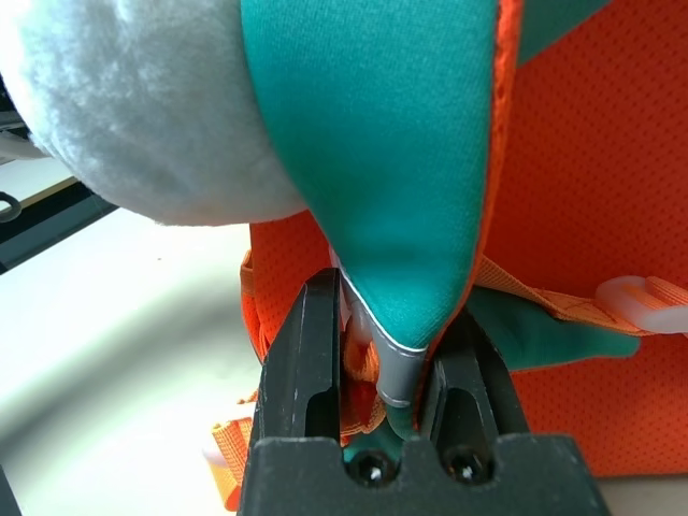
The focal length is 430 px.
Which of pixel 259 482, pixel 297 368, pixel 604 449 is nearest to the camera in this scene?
pixel 259 482

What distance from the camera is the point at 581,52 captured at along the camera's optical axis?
0.108 metres

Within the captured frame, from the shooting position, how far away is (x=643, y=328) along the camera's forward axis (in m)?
0.125

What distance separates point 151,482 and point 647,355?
0.896 ft

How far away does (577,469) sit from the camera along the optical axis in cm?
6.0

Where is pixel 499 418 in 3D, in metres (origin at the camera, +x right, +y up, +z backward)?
(0.028, -0.028, -0.074)

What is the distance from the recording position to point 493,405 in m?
0.076

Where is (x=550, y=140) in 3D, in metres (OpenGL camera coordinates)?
(0.060, 0.033, -0.119)

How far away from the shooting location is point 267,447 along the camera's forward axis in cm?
6.2

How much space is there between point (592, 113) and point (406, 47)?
0.265ft

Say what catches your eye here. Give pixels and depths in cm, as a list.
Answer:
- backpack (560, 216): 12.9 cm

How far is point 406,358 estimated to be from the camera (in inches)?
3.38

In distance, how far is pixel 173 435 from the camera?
0.936ft

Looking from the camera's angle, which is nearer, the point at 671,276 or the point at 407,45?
the point at 407,45

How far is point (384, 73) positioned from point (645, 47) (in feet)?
0.290

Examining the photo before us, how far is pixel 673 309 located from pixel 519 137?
0.068 metres

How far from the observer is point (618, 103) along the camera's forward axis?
0.116 meters

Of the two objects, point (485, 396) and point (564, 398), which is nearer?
point (485, 396)
